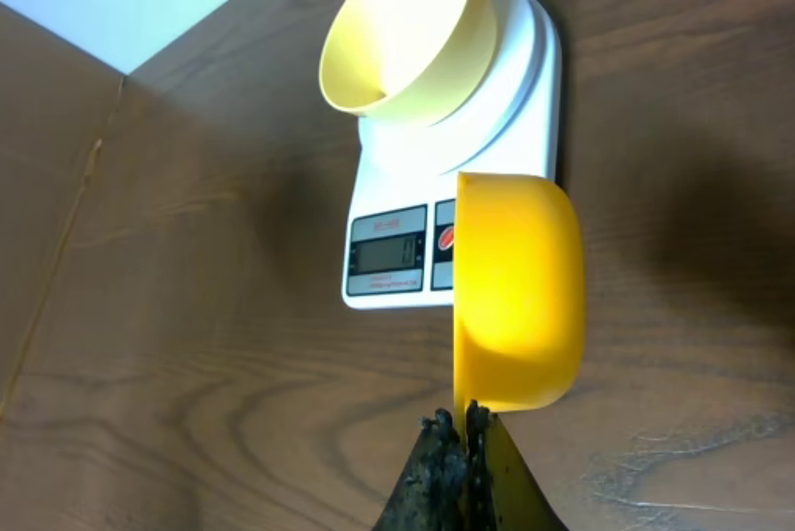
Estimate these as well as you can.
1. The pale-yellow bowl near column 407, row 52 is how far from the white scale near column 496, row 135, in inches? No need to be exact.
4 in
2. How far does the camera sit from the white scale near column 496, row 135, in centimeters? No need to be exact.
30 cm
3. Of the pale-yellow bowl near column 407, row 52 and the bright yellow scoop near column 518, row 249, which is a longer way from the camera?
the pale-yellow bowl
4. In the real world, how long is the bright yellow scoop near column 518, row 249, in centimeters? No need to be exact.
5 cm
